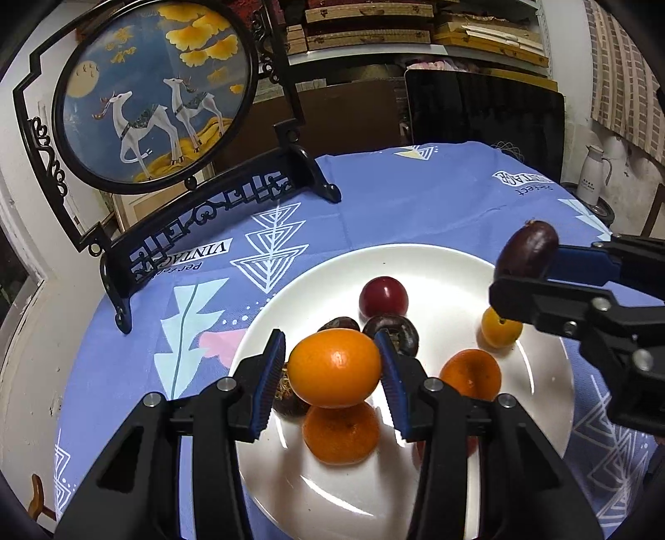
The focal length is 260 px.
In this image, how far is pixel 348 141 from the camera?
3.246 feet

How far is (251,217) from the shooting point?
409 mm

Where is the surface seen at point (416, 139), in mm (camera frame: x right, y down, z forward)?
(371, -566, 932)

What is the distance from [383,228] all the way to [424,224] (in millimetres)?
54

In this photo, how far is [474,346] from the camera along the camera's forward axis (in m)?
0.178

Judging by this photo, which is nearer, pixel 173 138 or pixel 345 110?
pixel 173 138

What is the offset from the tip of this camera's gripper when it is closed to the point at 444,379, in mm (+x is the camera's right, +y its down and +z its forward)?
(72, 32, 7)

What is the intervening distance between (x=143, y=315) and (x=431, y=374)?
1.168 ft

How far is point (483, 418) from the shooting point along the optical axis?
2.40 inches

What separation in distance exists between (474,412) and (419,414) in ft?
0.066

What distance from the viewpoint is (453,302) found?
209mm

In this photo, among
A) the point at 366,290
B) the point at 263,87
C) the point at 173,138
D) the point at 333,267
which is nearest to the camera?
the point at 366,290

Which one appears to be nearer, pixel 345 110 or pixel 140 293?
pixel 140 293

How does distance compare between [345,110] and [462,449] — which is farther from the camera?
[345,110]

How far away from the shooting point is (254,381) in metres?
0.081

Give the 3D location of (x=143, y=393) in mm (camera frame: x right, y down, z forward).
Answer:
(-200, 130, 198)

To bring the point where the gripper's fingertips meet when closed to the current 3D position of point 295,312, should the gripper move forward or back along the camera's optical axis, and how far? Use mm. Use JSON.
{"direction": "forward", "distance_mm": 86}

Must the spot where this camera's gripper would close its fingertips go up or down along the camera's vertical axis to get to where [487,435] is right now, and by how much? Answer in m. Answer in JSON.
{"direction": "down", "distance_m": 0.017}

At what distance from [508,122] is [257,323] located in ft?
4.293

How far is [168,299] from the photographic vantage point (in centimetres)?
29.3

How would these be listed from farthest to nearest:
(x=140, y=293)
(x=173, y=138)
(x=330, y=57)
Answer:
(x=330, y=57) > (x=140, y=293) > (x=173, y=138)

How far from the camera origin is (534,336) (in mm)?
154

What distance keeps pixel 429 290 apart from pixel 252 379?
0.607 feet

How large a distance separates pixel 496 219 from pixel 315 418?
322 mm

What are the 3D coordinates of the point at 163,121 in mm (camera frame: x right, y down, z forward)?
(-221, -202, 241)

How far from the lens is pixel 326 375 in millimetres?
93

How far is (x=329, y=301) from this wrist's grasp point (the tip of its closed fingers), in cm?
9.8
